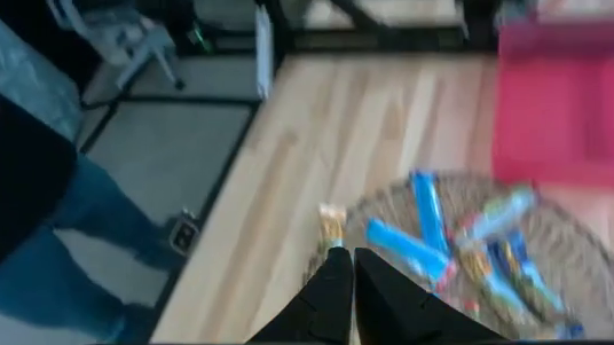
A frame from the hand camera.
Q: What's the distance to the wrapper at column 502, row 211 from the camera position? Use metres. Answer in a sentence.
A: From the lens, the wrapper at column 502, row 211 is about 0.458 metres away.
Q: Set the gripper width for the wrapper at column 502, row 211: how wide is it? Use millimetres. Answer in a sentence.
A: The wrapper at column 502, row 211 has a width of 39 millimetres.
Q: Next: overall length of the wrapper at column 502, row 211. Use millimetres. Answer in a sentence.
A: From one end to the other, the wrapper at column 502, row 211 is roughly 115 millimetres.
